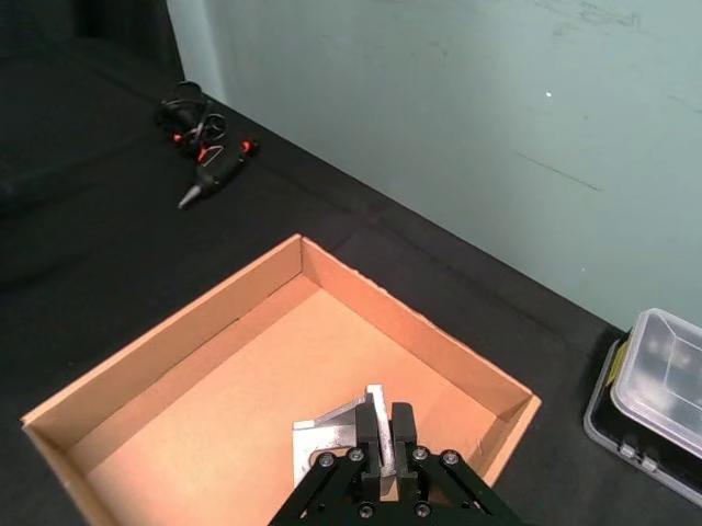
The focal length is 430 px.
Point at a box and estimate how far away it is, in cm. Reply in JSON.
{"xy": [644, 410], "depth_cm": 24.3}
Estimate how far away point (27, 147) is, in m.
0.45
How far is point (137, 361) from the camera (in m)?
0.26
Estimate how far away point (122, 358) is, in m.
0.25
